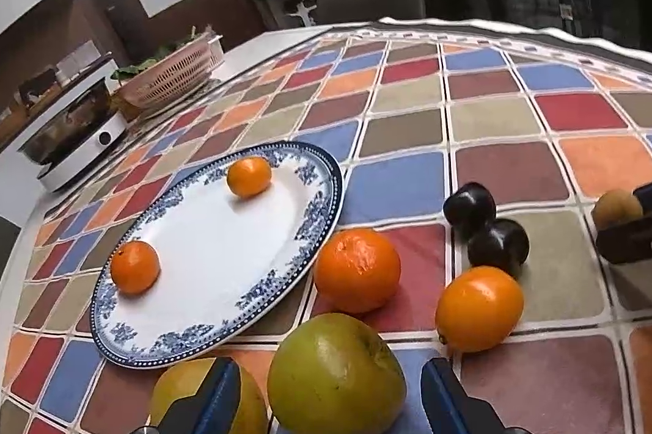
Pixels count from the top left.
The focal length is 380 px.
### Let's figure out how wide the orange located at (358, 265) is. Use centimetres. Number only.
3.7

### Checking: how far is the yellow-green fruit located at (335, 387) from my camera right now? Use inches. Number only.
4.4

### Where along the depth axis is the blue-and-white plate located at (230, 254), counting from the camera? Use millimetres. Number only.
246

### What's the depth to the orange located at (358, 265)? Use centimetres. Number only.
15.9

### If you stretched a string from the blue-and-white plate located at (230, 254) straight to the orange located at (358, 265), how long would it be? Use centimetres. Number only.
11.8

